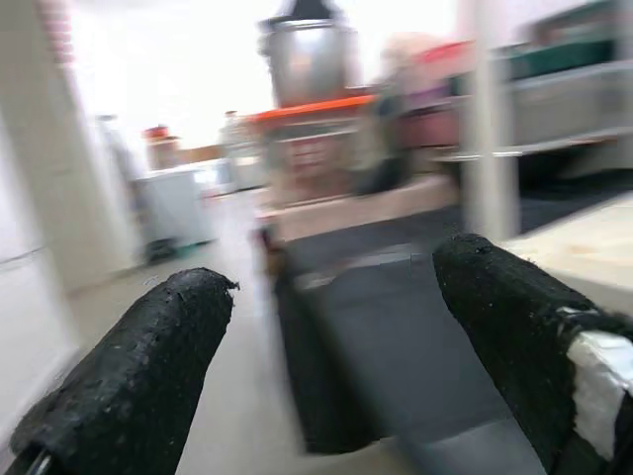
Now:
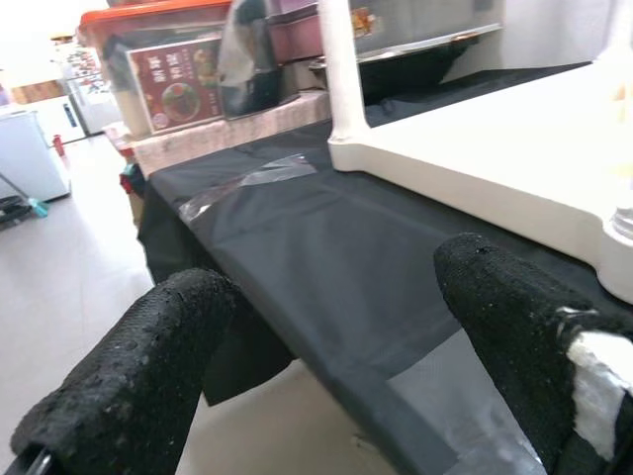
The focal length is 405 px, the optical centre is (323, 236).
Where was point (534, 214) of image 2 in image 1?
hidden
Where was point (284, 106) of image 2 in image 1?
[407, 189]
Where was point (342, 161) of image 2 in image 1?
hidden
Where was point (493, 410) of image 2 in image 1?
out of view
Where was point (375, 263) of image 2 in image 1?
[459, 360]
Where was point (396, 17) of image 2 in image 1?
[523, 122]
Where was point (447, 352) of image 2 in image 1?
[502, 450]
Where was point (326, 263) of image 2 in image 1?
[417, 352]
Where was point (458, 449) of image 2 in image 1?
out of view
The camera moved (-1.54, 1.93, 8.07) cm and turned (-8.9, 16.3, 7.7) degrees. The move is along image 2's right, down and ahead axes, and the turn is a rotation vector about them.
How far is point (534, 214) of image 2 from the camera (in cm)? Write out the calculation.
Same point in image 1: hidden, so can't triangulate
Estimated depth ≈ 27.4 cm
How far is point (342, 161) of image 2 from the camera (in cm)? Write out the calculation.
Same point in image 1: hidden, so can't triangulate
Estimated depth ≈ 46.9 cm
